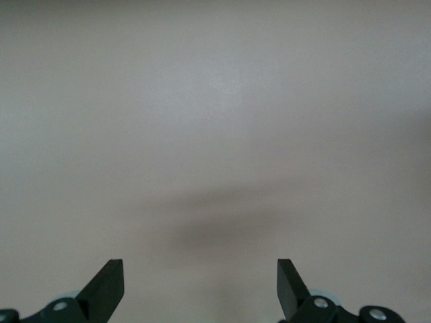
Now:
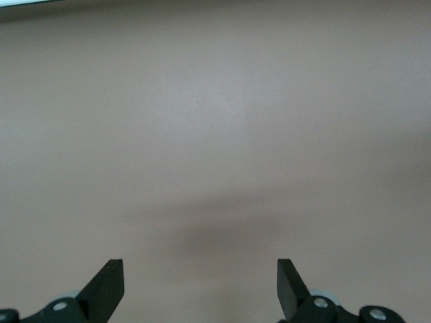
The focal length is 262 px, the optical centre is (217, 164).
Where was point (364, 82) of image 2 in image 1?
[365, 61]
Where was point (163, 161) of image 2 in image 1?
[157, 144]
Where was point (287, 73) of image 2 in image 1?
[285, 51]
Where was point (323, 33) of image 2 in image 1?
[323, 9]
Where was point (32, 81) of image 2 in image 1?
[20, 61]
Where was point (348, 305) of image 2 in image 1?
on the gripper
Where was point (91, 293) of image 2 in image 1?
on the gripper
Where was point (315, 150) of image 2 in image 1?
[313, 132]
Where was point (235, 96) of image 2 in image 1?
[231, 76]
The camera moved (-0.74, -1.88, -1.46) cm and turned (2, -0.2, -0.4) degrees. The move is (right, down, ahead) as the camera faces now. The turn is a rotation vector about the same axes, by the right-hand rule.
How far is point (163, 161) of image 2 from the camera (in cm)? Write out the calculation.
Match in image 1: (157, 144)
Lens distortion: small
Corrected for the turn = (157, 144) rotated by (-2, 0.2, 0.4) degrees = (158, 153)
Disparity in y = 153 − 161 = -8 px, too small to triangulate
Depth ≈ 62.2 cm
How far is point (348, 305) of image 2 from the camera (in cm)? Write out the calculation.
Match in image 1: it moves with the camera, so can't triangulate
Depth ≈ 65.7 cm
